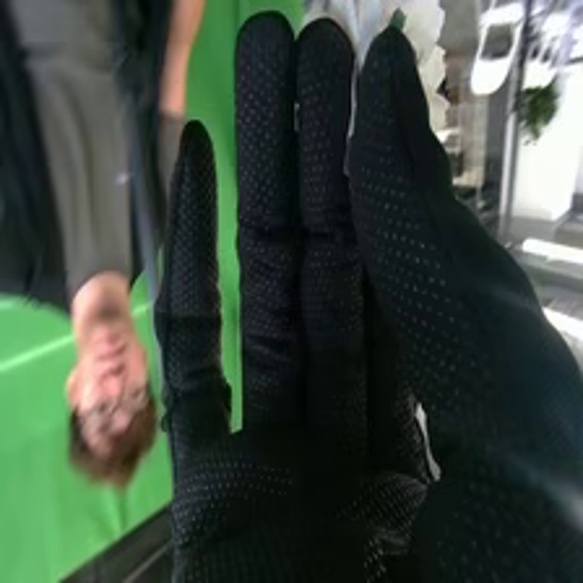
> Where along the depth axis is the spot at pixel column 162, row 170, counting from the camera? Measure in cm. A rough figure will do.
73 cm
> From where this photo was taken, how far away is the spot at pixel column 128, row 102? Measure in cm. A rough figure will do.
32 cm
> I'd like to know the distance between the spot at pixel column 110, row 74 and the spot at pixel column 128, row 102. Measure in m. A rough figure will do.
0.39 m
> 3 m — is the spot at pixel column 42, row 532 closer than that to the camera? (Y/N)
Y
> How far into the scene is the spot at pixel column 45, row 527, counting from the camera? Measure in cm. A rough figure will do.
111 cm
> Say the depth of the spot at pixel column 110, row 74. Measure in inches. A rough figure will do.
24 in
